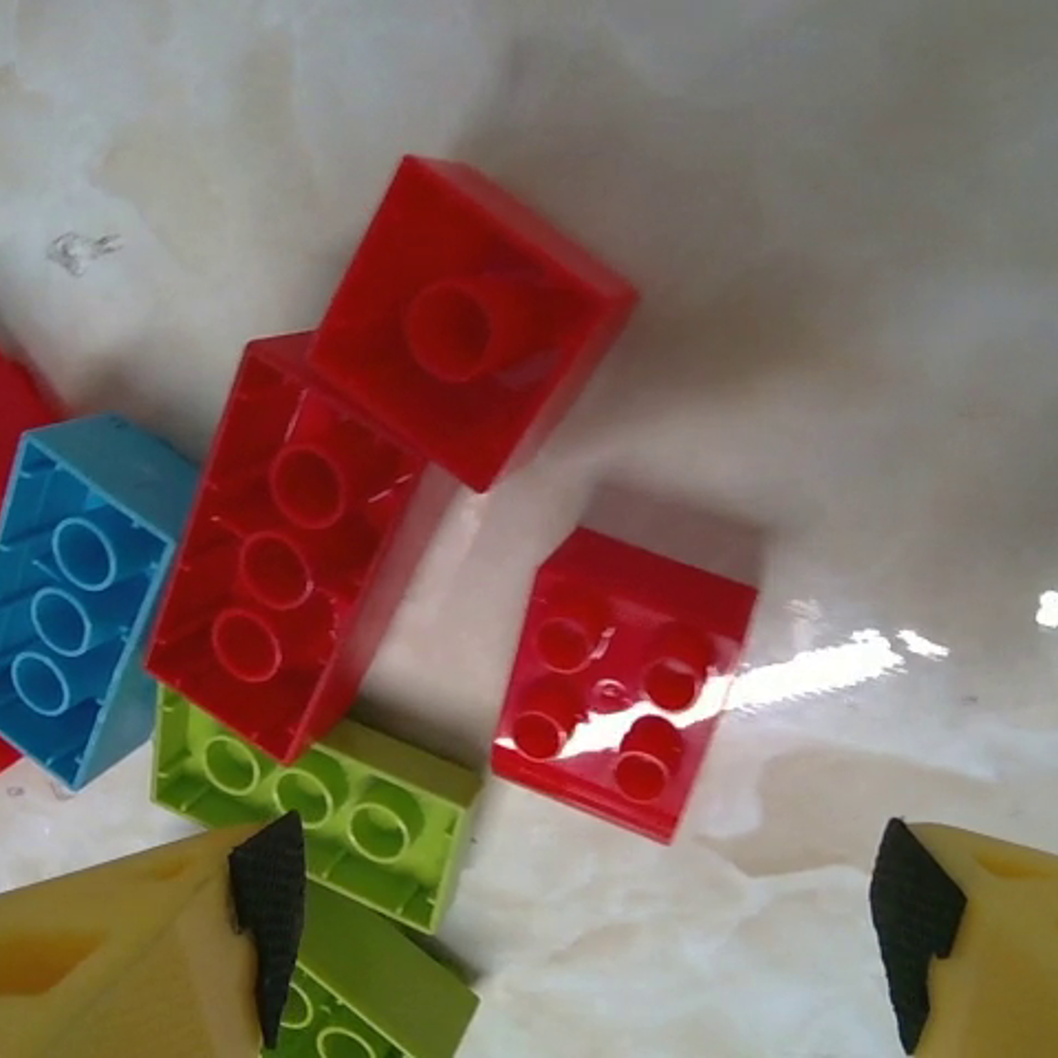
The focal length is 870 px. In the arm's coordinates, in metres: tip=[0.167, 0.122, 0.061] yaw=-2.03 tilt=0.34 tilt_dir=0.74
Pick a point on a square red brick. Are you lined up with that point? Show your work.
Square red brick: at (624, 684)
Spot straight below the gripper: (655, 717)
Error right in the picture: about -0.006 m
Error up in the picture: about 0.003 m
Picture right, in the arm's axes = (cos(yaw), sin(yaw)) = (cos(-2.03), sin(-2.03)) = (-0.443, -0.896)
Picture up, in the arm's axes = (-sin(yaw), cos(yaw)) = (0.896, -0.443)
Move = error right * picture right + error up * picture up = -0.006 * (-0.443, -0.896) + 0.003 * (0.896, -0.443) = (0.005, 0.004) m
Goal = tip + move = (0.167, 0.122) + (0.005, 0.004) = (0.172, 0.126) m
Length of the move = sqrt(0.005^2 + 0.004^2) = 0.006 m
Lined up (within 0.02 m)? 0.006 < 0.02, so yes
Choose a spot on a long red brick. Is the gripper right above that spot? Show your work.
Long red brick: at (294, 574)
Spot straight below the gripper: (655, 717)
Error right in the picture: about -0.059 m
Error up in the picture: about 0.014 m
Picture right, in the arm's axes = (cos(yaw), sin(yaw)) = (cos(-2.03), sin(-2.03)) = (-0.443, -0.896)
Picture up, in the arm's axes = (-sin(yaw), cos(yaw)) = (0.896, -0.443)
Move = error right * picture right + error up * picture up = -0.059 * (-0.443, -0.896) + 0.014 * (0.896, -0.443) = (0.039, 0.047) m
Goal = tip + move = (0.167, 0.122) + (0.039, 0.047) = (0.206, 0.169) m
Length of the move = sqrt(0.039^2 + 0.047^2) = 0.061 m
Lined up (within 0.02 m)? 0.061 >= 0.02, so no
